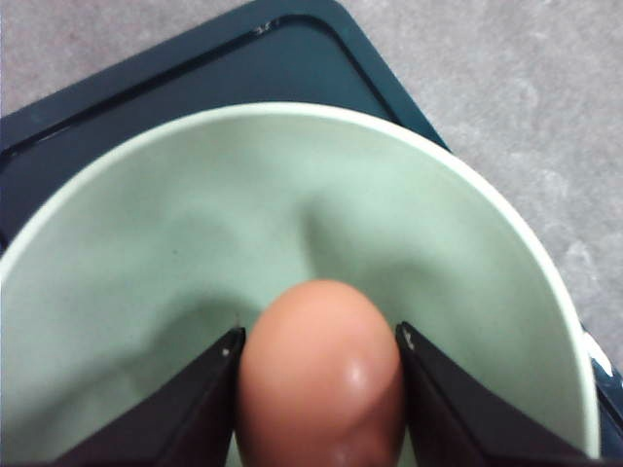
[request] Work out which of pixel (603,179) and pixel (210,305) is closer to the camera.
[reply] Pixel (210,305).
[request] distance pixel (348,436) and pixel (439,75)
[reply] 15.4 centimetres.
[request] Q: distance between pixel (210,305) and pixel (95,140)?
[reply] 7.8 centimetres.
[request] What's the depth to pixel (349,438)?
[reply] 9.5 centimetres.
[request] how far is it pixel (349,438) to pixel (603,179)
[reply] 15.7 centimetres.
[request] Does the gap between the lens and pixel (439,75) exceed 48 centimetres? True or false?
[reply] False.
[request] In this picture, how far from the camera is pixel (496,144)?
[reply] 18.5 centimetres.
